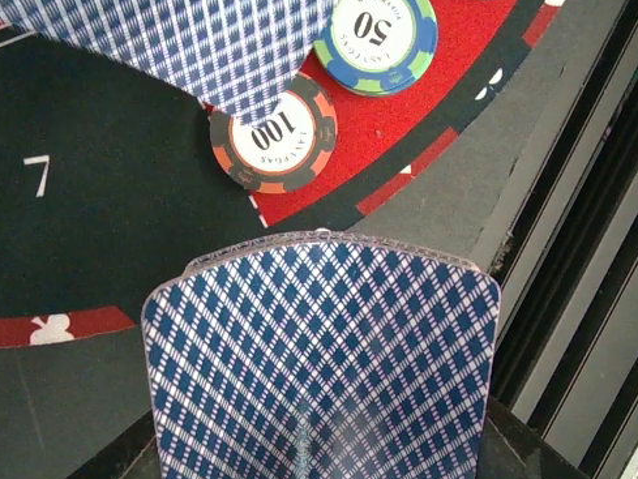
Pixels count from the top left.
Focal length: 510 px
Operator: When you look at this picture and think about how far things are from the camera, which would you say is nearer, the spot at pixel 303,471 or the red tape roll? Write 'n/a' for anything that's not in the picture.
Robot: n/a
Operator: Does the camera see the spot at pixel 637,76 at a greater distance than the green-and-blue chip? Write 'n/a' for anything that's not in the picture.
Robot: yes
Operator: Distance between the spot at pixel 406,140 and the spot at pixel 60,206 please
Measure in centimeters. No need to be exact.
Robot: 12
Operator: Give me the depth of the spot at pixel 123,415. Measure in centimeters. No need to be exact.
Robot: 19
